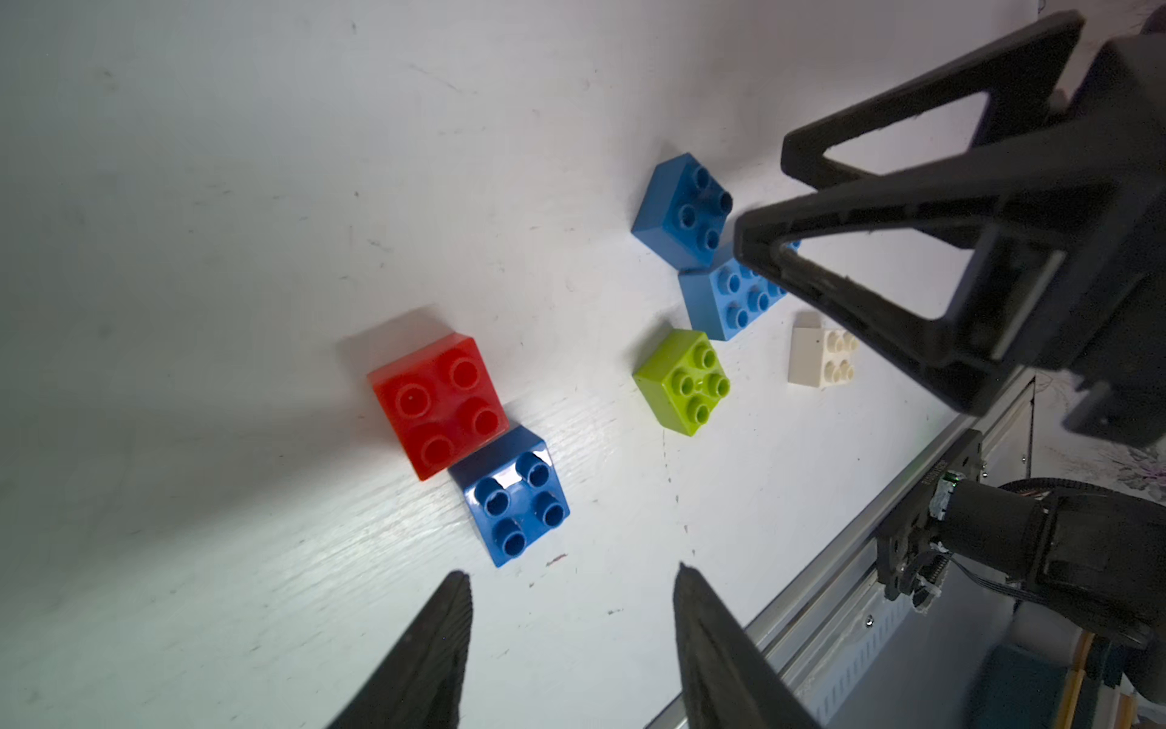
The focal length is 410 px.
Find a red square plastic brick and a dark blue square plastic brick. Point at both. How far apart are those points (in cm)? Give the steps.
Red square plastic brick: at (435, 388), depth ≈ 11.9 cm
Dark blue square plastic brick: at (507, 479), depth ≈ 13.6 cm
Offset in the image plane ≈ 3.5 cm
Depth offset = 13.6 - 11.9 = 1.7 cm
Total distance = √(offset in the image plane² + depth offset²) = √(3.5² + 1.7²) = 3.9 cm
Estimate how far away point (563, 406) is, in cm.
16.5
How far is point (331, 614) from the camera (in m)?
0.129
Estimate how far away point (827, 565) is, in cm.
29.0
